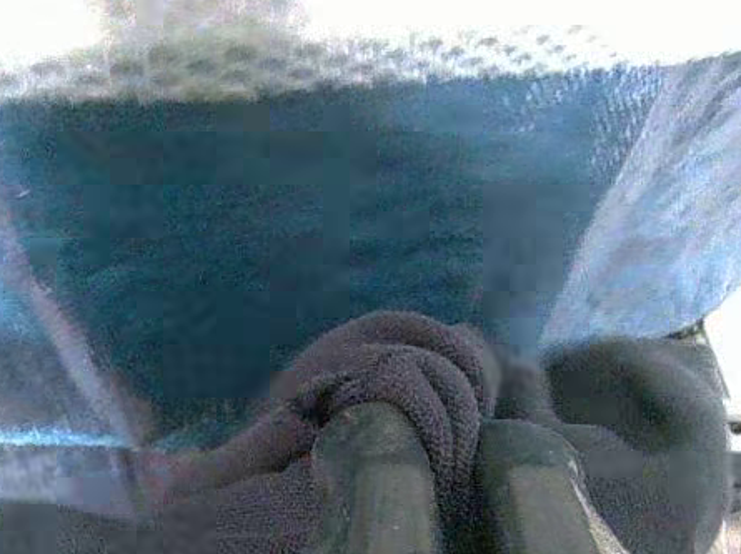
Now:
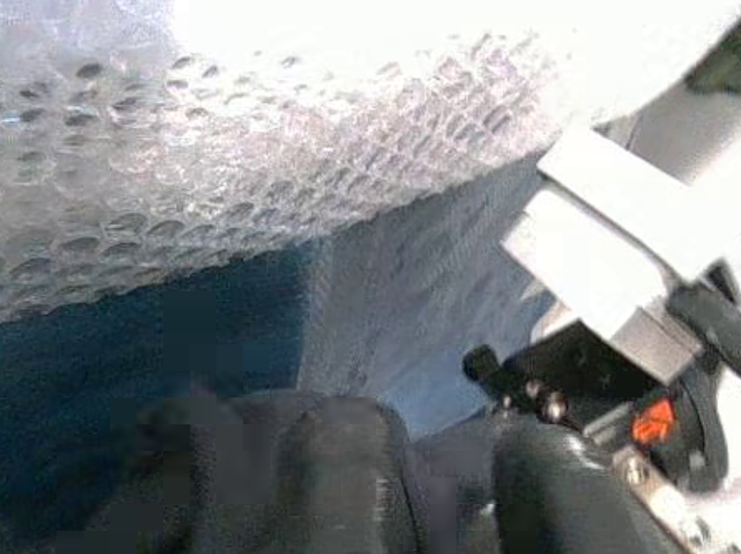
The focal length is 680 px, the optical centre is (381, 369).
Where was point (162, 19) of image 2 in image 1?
out of view
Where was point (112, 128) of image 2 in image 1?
out of view
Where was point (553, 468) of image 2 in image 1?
on the gripper
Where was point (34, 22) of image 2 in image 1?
out of view
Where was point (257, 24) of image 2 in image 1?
out of view
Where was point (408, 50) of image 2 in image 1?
out of view
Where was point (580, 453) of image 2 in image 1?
on the gripper
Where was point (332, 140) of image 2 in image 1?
out of view
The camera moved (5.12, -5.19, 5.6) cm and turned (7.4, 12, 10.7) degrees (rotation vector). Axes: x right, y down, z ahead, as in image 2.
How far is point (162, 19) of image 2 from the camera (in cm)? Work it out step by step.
Same point in image 1: out of view, so can't triangulate
Estimated depth ≈ 10.5 cm
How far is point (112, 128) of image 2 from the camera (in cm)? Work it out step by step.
Same point in image 1: out of view, so can't triangulate
Estimated depth ≈ 11.8 cm
